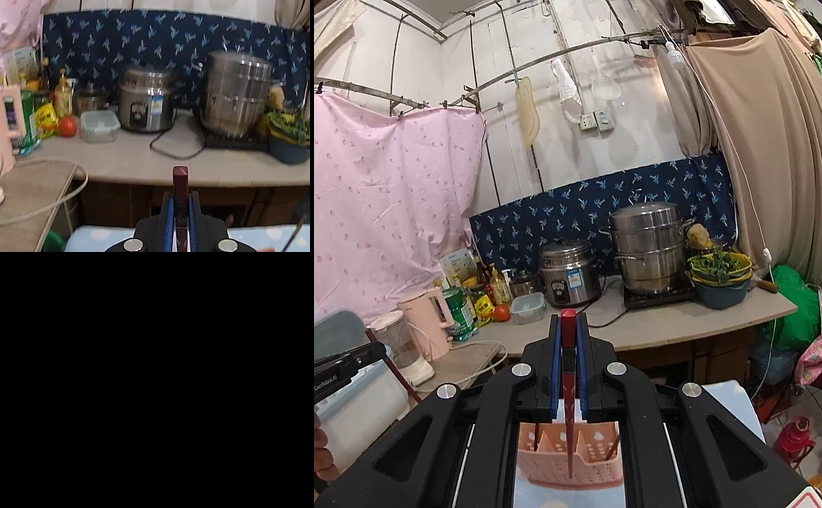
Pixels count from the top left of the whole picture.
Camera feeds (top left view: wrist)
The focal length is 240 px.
Operator: Q: distance between the pink kettle at pixel 2,124 and the counter at pixel 219,171, in centimetres? Number only.
Robot: 70.0
Operator: For this image, is the camera closer to the pink kettle at pixel 2,124 or not, when compared with the steel steamer pot at pixel 237,97?
Robot: yep
Operator: From where this photo was taken, how far away is the rice cooker at pixel 146,105, in centimetres? Number only.
Robot: 94.4
Operator: Tell me which of the spot at pixel 172,18 and the spot at pixel 49,146 is more distant from the lens.
Robot: spot at pixel 172,18
